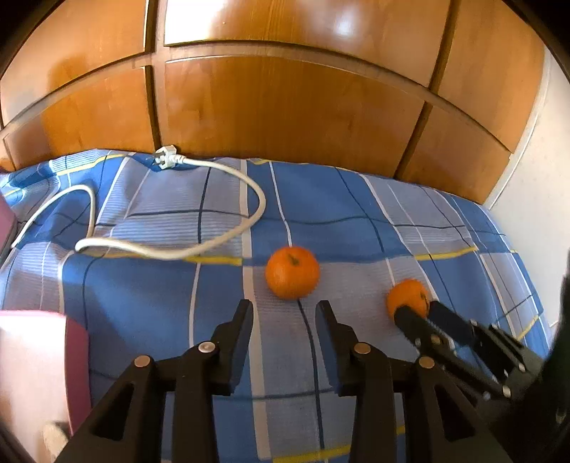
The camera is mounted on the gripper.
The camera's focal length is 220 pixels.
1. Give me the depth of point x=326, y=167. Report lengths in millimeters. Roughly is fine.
278 millimeters
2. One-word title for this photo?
Reaching
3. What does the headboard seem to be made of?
Glossy brown wood
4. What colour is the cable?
White
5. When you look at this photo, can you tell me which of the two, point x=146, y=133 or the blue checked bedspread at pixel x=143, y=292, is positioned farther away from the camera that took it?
point x=146, y=133
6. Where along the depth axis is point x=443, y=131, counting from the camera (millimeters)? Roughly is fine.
264 millimeters
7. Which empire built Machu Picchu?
The Inca Empire built Machu Picchu in the 15th century.
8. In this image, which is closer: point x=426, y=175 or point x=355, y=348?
point x=355, y=348
